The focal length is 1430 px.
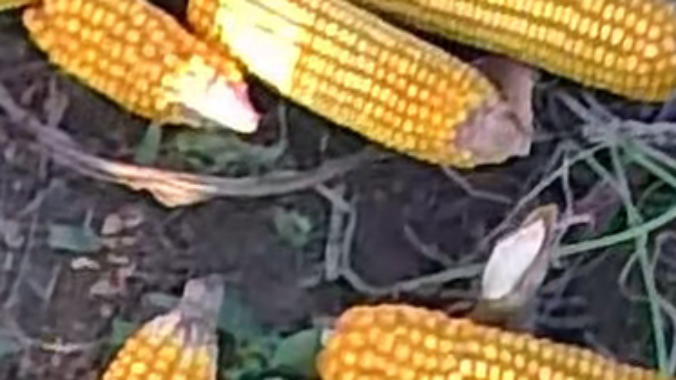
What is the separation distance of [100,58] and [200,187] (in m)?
0.077

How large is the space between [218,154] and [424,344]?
145 millimetres

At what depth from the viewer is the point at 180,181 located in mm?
641

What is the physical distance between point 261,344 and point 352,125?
4.51 inches

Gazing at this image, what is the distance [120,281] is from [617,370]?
0.714 ft

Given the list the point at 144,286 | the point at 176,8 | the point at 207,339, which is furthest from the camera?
the point at 176,8

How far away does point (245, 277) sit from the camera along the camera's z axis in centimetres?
63.0

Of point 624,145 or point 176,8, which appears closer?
point 624,145

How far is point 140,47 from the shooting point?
2.128 feet

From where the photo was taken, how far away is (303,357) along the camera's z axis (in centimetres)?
58.8

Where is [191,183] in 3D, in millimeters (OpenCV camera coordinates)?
(-66, -3, 642)

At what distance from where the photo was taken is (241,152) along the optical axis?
25.63 inches

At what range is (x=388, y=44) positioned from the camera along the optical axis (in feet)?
2.101

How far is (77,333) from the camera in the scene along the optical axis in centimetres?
61.6

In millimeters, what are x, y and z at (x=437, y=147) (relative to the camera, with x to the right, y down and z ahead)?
(45, -19, 637)

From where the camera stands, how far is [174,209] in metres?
0.644

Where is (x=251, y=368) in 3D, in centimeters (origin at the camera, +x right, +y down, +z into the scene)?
(-3.6, 7.3, 58.8)

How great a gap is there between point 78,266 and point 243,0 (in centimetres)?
14.2

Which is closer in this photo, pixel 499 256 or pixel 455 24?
pixel 499 256

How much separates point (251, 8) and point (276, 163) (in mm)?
72

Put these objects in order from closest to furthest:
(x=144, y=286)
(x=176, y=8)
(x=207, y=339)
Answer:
(x=207, y=339) < (x=144, y=286) < (x=176, y=8)

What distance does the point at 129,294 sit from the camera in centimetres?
62.7

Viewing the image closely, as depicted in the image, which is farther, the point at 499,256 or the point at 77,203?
the point at 77,203
